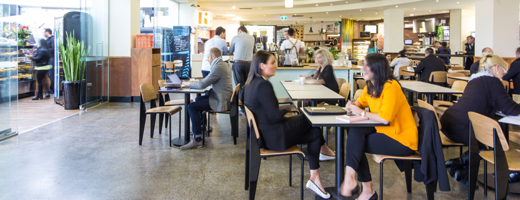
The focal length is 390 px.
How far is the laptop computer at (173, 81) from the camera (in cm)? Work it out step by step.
Edges: (164, 83), (182, 83)
Physical size ≈ 20.8 cm
Apparent size = 182 - 164 = 18 px
Depth = focal length * physical size / apparent size = 390 * 20.8 / 18 = 450.7 cm
